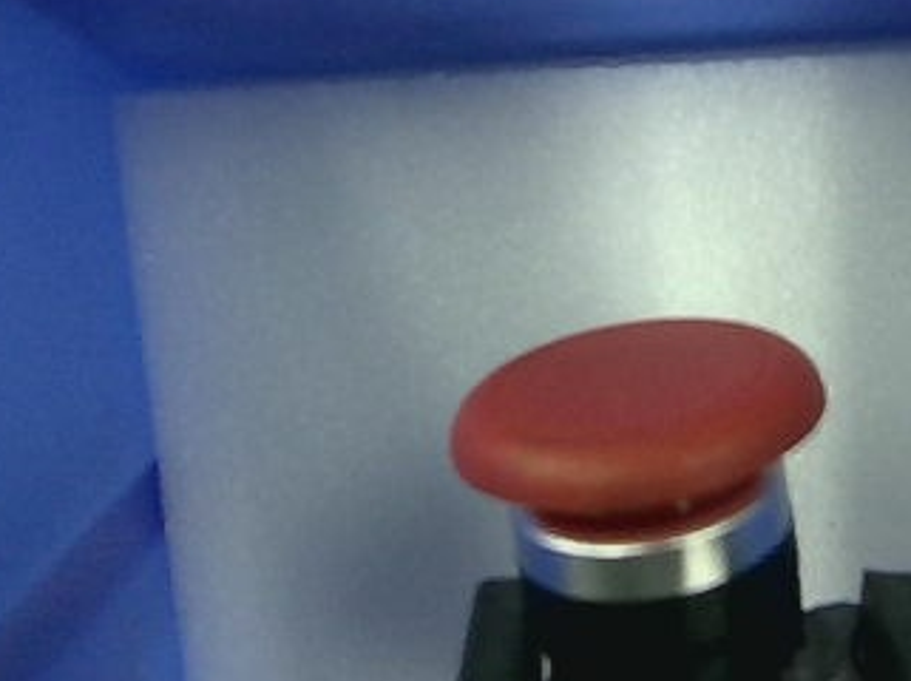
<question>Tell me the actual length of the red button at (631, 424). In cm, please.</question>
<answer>It comes to about 4.2 cm.</answer>
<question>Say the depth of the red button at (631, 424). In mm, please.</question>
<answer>Approximately 141 mm.</answer>
